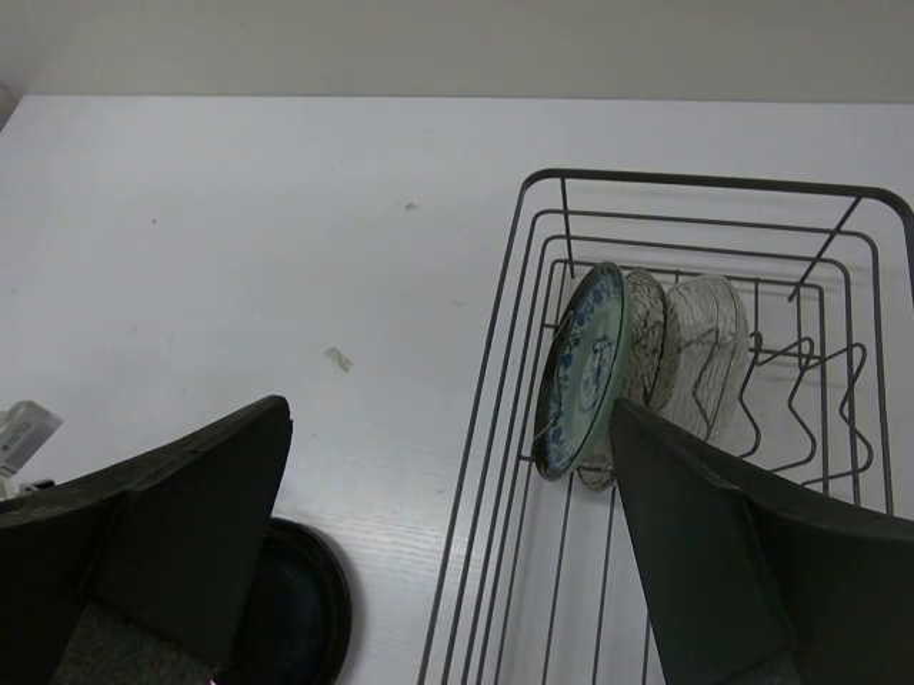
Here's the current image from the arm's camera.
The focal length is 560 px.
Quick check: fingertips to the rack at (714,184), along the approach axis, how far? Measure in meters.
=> 0.243
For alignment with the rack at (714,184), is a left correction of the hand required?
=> No
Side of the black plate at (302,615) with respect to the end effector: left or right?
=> left
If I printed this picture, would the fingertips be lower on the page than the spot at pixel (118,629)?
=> No
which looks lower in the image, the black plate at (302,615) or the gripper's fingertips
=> The black plate at (302,615)
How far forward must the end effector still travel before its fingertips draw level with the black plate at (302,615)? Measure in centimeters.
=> 2.5
